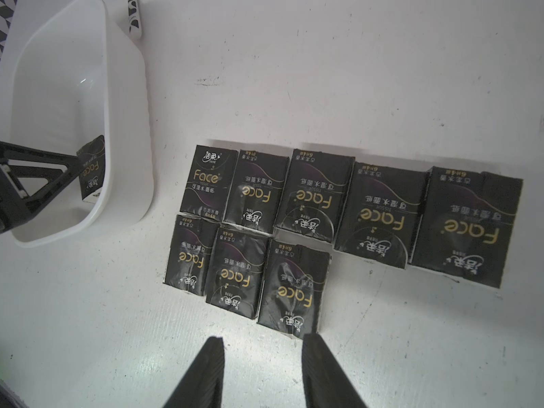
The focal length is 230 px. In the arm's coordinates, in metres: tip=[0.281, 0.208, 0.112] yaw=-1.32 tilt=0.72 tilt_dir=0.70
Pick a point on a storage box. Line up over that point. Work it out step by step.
Storage box: at (127, 106)
Going straight down, the gripper lands at: (287, 304)
Offset right in the picture ≈ -0.152 m
Offset up in the picture ≈ 0.169 m
Picture right, in the arm's axes = (cos(yaw), sin(yaw)) = (cos(-1.32), sin(-1.32)) = (0.248, -0.969)
Picture up, in the arm's axes = (-sin(yaw), cos(yaw)) = (0.969, 0.248)
Move = offset right × picture right + offset up × picture up = -0.152 × (0.248, -0.969) + 0.169 × (0.969, 0.248) = (0.126, 0.189) m
Goal = tip + move = (0.281, 0.208) + (0.126, 0.189) = (0.407, 0.397) m
Length of the move = √(0.126² + 0.189²) = 0.227 m
Lined up to begin with (within 0.02 m)? 0.227 ≥ 0.02, so no
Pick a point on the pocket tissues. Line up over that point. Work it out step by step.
Pocket tissues: at (310, 197)
Going straight down, the gripper lands at: (287, 304)
Offset right in the picture ≈ 0.020 m
Offset up in the picture ≈ 0.071 m
Picture right, in the arm's axes = (cos(yaw), sin(yaw)) = (cos(-1.32), sin(-1.32)) = (0.248, -0.969)
Picture up, in the arm's axes = (-sin(yaw), cos(yaw)) = (0.969, 0.248)
Move = offset right × picture right + offset up × picture up = 0.020 × (0.248, -0.969) + 0.071 × (0.969, 0.248) = (0.074, -0.002) m
Goal = tip + move = (0.281, 0.208) + (0.074, -0.002) = (0.355, 0.206) m
Length of the move = √(0.074² + (-0.002)²) = 0.074 m
Lined up to begin with (within 0.02 m)? 0.074 ≥ 0.02, so no
